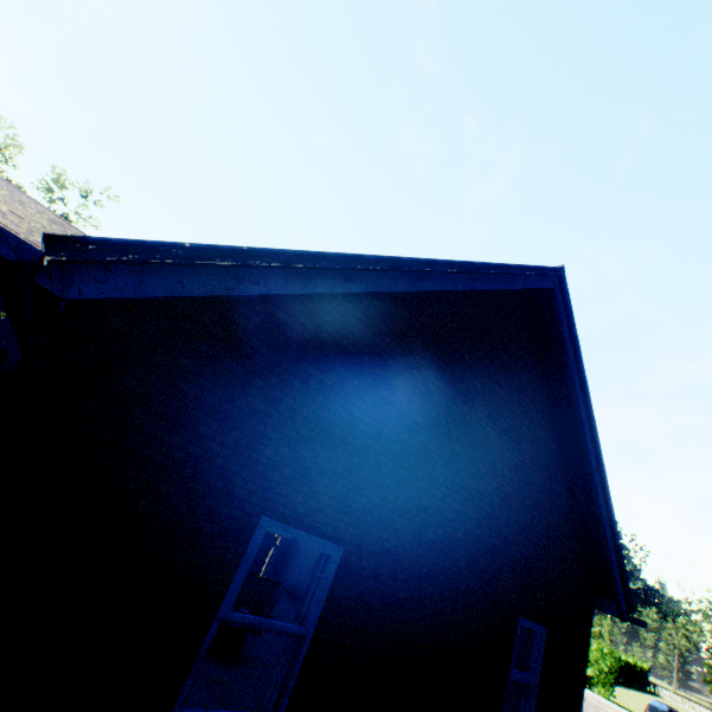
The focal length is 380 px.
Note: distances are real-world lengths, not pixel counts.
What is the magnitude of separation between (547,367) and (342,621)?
5522 millimetres

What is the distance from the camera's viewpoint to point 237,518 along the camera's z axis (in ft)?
10.4

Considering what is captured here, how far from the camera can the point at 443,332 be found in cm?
518

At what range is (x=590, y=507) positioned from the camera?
740 cm

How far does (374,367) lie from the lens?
431 cm

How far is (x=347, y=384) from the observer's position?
404 cm

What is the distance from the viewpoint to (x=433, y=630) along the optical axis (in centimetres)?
465

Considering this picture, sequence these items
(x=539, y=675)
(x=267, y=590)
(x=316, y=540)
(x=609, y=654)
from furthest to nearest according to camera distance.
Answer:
(x=609, y=654)
(x=267, y=590)
(x=539, y=675)
(x=316, y=540)

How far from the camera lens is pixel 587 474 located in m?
7.23

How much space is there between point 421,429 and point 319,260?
2.60 meters

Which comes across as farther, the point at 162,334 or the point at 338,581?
the point at 338,581

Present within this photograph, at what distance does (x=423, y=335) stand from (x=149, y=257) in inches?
133

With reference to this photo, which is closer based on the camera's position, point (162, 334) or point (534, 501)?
point (162, 334)

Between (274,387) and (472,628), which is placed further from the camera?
(472,628)

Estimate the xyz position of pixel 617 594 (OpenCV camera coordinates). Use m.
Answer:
(5.04, 4.58, 7.36)

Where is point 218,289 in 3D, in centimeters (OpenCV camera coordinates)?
(-97, -47, 267)

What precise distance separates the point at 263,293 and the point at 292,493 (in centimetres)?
187

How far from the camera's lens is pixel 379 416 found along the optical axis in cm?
431

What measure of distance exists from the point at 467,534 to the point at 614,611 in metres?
5.03

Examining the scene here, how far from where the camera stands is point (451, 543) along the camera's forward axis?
5.00m

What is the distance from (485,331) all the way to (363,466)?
9.96 feet

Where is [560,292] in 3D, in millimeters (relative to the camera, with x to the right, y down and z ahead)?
(3519, -1098, 6507)

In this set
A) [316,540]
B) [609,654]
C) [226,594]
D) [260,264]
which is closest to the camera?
[260,264]
